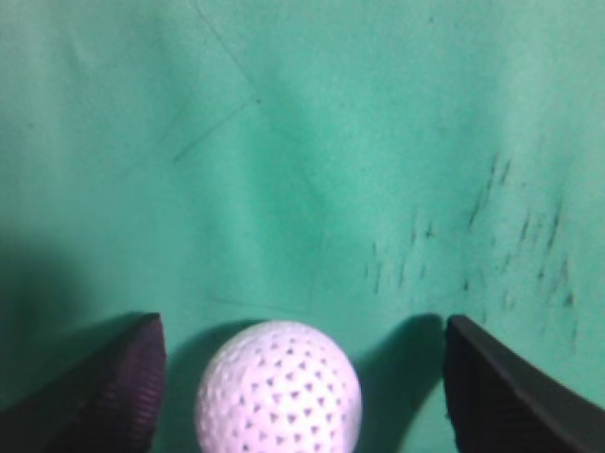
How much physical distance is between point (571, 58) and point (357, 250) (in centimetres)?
7.3

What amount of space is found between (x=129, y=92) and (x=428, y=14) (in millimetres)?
81

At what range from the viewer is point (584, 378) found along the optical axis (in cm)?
13.1

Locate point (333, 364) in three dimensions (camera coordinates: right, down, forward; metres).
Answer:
(0.007, 0.039, 0.117)

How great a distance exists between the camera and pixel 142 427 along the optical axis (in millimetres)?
100

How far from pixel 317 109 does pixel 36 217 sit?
8.7 cm

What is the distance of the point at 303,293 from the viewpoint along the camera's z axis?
13.3cm

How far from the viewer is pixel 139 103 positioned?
0.419 ft

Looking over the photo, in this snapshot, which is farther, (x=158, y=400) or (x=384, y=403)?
(x=384, y=403)

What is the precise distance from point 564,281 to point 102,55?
13.9cm

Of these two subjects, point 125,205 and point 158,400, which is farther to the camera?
point 125,205

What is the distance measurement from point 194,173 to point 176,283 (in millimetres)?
33

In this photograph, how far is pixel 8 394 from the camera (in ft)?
0.480

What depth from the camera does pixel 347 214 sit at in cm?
12.8

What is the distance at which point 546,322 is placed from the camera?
12.9cm

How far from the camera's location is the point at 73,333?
14.1 cm

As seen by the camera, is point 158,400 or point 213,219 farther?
point 213,219

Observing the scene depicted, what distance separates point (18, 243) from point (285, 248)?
8.0 cm

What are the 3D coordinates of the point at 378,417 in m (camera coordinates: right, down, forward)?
(0.022, 0.061, 0.138)

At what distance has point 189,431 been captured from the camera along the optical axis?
14.4cm

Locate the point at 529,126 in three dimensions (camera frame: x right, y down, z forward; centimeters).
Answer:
(5.8, -2.1, 12.1)
